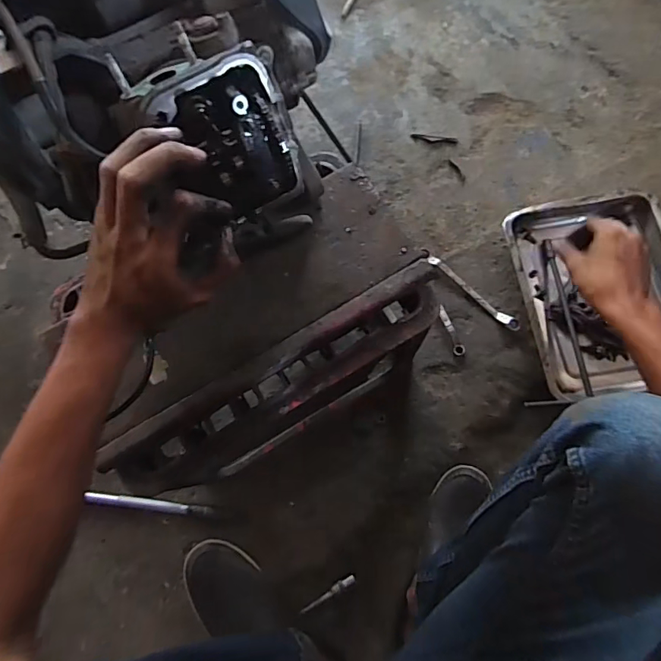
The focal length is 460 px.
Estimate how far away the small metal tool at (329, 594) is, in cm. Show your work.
Opposite edges: (299, 613), (355, 576)
Real size across the line of sight ≈ 10.0 cm
Size in the image = √((355 − 299)² + (613 − 576)²) = 67 px
Distance from the camera = focal length × real size / size in the image = 460 × 10.0 / 67 = 68.7 cm
